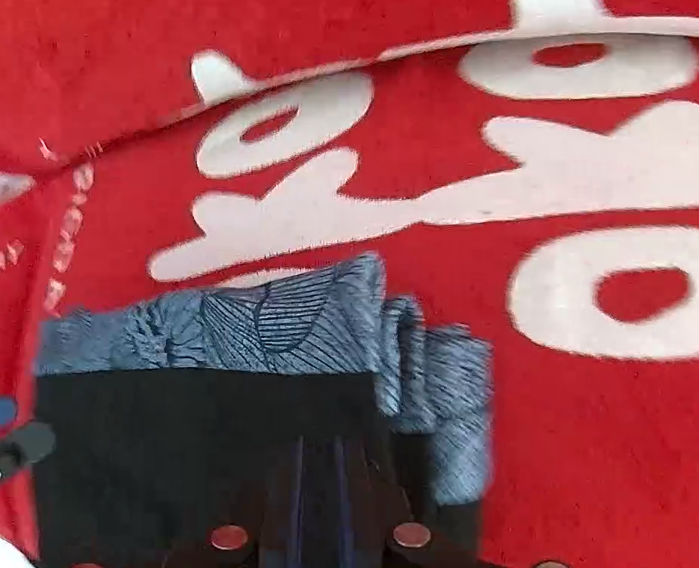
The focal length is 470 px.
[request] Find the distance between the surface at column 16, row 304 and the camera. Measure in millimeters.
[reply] 494 millimeters, roughly.
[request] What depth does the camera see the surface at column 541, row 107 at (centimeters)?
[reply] About 21.9 centimeters from the camera.
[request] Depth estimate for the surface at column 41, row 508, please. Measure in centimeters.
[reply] 21.5 centimeters, roughly.
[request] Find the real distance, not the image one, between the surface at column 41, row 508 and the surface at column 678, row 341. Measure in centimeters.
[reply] It comes to 35.7 centimeters.
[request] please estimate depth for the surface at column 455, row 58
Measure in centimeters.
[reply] The surface at column 455, row 58 sits about 24.9 centimeters away.
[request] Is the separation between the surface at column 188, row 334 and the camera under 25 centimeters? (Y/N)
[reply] Y.
